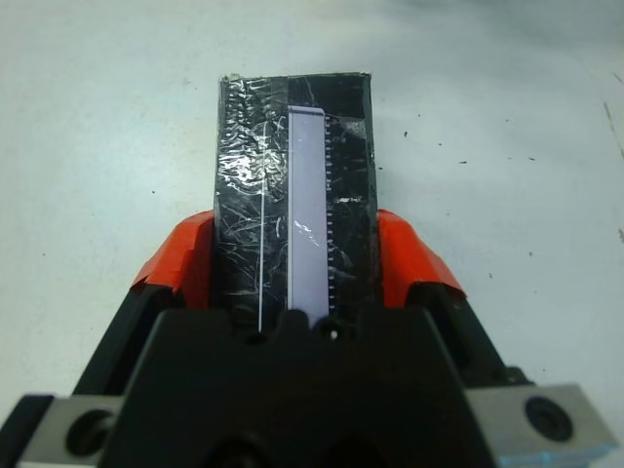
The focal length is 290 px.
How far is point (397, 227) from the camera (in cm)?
10.5
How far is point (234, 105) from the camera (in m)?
0.120
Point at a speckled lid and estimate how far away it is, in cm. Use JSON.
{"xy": [295, 190], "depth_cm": 11.1}
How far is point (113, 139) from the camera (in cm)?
16.5
